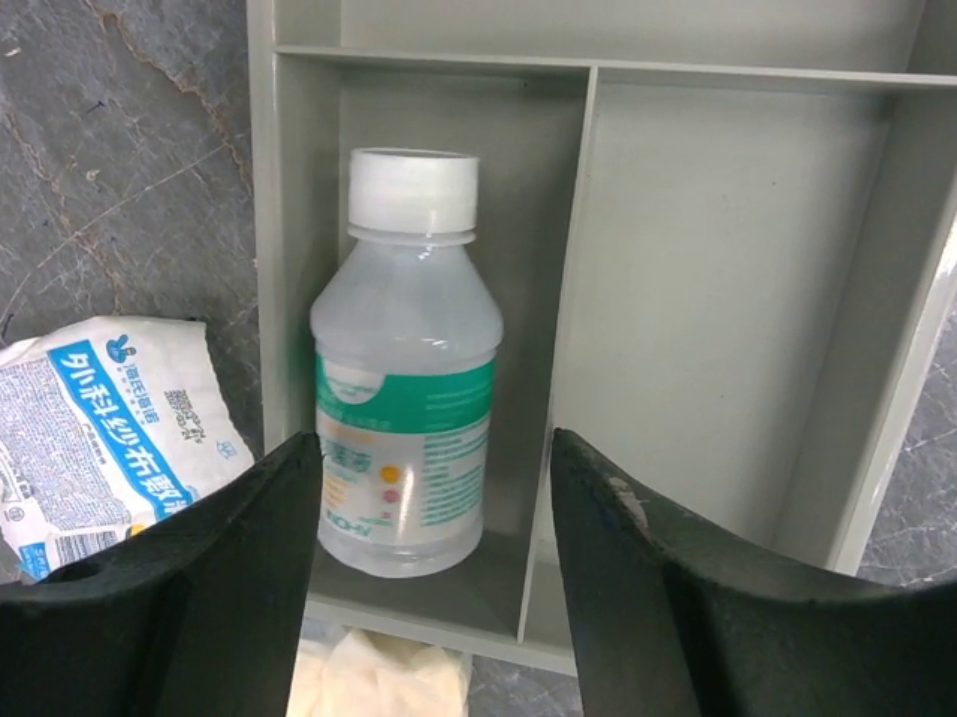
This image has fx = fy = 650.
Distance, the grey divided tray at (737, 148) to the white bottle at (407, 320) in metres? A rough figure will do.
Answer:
0.09
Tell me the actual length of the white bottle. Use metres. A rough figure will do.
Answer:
0.10
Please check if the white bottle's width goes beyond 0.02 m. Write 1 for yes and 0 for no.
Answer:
1
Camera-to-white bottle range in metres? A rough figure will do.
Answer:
0.14
